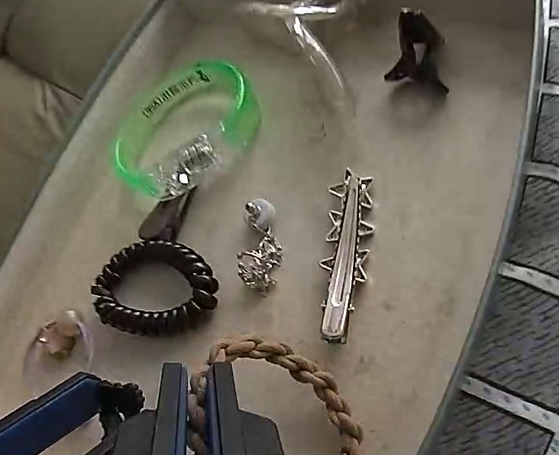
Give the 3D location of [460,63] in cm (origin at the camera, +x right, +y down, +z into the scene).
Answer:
(7.7, -6.8, 17.9)

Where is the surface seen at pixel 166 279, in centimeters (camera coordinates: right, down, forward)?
(-4.7, 2.2, 19.1)

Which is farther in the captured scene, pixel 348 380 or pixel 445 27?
pixel 445 27

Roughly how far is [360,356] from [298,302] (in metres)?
0.031

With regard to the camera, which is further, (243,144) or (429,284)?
(243,144)

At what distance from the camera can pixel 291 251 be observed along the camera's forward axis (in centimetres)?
17.5

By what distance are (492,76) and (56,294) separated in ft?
0.744

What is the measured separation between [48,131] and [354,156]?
430 millimetres

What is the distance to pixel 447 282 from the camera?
147 mm

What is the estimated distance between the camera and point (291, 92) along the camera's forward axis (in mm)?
210

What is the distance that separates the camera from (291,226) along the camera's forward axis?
180mm

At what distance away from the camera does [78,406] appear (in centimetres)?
15.4

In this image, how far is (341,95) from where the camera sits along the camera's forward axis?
17.5 centimetres

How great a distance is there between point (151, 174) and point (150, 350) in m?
0.076

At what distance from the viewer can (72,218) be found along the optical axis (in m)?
0.234

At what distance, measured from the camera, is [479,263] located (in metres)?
0.145

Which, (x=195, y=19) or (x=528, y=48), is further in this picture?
(x=195, y=19)
